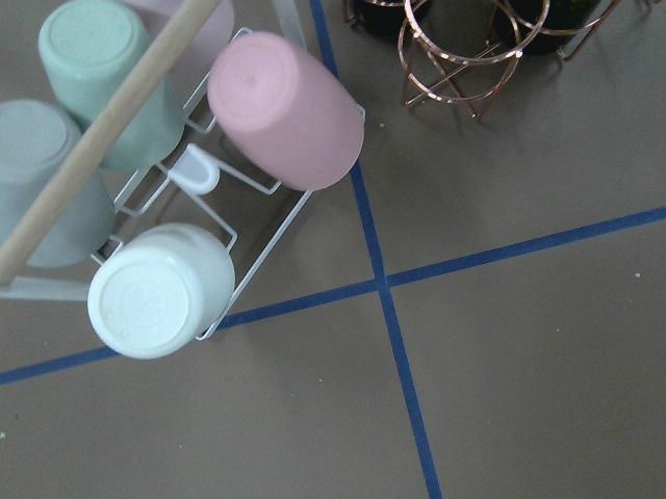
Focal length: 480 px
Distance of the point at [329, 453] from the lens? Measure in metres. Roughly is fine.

Approximately 0.39 metres.

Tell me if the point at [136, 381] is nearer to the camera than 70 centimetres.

Yes.

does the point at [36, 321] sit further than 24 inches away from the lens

No.

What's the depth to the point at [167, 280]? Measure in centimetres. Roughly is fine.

Approximately 24 centimetres.

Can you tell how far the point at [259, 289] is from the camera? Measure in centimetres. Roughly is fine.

Approximately 40 centimetres.

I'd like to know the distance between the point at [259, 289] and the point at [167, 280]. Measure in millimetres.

Approximately 160 millimetres.

